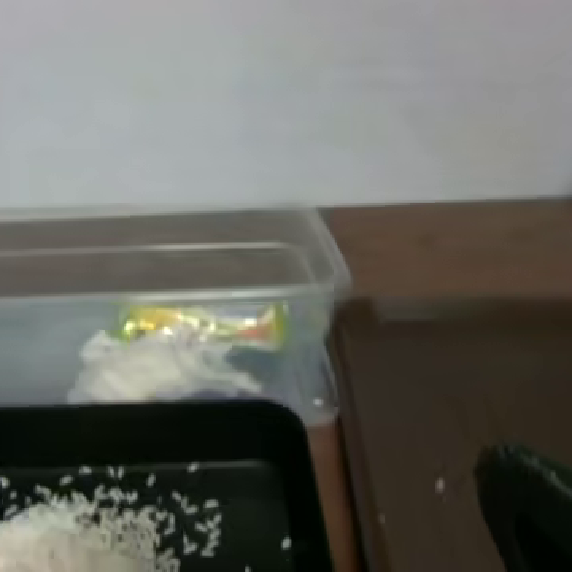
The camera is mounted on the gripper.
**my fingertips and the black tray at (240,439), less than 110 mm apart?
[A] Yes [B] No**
[B]

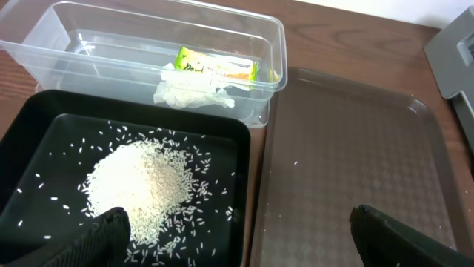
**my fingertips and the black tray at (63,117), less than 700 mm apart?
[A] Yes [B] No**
[A]

